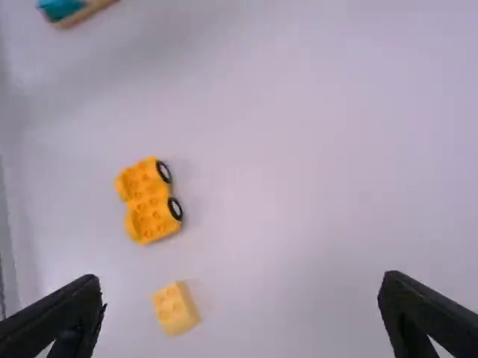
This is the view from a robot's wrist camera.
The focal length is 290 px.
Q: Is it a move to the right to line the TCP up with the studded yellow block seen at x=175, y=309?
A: no
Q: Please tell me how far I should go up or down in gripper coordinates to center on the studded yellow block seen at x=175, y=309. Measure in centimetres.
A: 16.7 cm down
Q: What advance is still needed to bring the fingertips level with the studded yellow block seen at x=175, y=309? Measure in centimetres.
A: 13.5 cm
